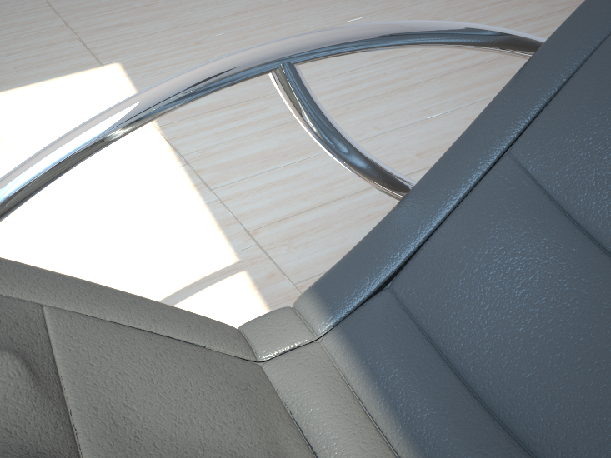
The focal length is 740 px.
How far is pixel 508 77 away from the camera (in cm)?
234

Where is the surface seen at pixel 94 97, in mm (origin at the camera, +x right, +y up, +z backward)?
(-743, 463, -2609)

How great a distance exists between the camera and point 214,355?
77cm

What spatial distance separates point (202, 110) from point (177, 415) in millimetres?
1844

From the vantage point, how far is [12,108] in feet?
8.55

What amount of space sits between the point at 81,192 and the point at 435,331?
144 cm

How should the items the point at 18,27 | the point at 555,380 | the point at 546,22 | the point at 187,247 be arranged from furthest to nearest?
the point at 18,27
the point at 546,22
the point at 187,247
the point at 555,380

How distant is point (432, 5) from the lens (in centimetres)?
310

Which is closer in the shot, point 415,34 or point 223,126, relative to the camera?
point 415,34

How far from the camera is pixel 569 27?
0.87 metres

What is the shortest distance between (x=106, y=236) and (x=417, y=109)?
99 cm

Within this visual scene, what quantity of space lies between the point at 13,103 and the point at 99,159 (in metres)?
0.69

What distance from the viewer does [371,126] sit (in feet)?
7.06

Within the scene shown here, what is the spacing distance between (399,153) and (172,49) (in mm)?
1374

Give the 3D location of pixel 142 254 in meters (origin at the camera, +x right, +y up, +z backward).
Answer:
(-0.37, -0.06, -1.71)

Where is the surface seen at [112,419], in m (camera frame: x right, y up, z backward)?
(-0.16, -0.15, -0.61)

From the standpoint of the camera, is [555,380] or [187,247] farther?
[187,247]

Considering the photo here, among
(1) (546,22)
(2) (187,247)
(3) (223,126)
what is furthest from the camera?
(1) (546,22)

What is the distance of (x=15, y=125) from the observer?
2.47 metres

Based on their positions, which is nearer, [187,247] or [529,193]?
[529,193]

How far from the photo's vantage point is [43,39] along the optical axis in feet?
10.9

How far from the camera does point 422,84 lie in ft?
7.79

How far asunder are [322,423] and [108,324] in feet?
0.76
